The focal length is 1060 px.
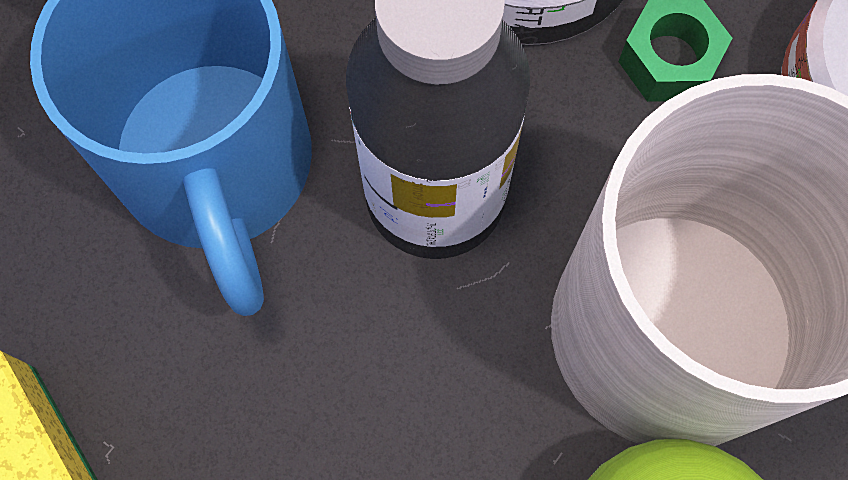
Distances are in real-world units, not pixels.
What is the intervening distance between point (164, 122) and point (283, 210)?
0.179ft

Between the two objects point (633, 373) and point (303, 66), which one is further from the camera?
point (303, 66)

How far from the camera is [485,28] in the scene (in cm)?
24.2

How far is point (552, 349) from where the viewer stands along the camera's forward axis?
13.92 inches

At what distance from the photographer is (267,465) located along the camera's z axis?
34.3 centimetres

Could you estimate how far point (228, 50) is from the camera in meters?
0.366

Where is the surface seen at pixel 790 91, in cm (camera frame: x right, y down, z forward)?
(9.1, -3.7, 26.2)

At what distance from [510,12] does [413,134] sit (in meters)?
0.110

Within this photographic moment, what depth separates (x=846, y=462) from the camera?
0.342 meters

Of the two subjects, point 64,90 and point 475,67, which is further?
point 64,90

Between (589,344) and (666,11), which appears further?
(666,11)

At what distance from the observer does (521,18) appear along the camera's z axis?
1.193 ft

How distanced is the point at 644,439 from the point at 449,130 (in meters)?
0.129

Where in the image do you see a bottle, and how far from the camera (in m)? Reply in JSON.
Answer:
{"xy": [437, 120], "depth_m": 0.264}

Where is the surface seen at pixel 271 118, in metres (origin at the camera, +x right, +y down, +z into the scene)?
(-0.044, -0.035, 0.305)

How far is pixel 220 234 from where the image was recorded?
0.292 m

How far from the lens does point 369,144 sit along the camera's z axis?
28.5 cm

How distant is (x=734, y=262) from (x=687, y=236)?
1.8 cm
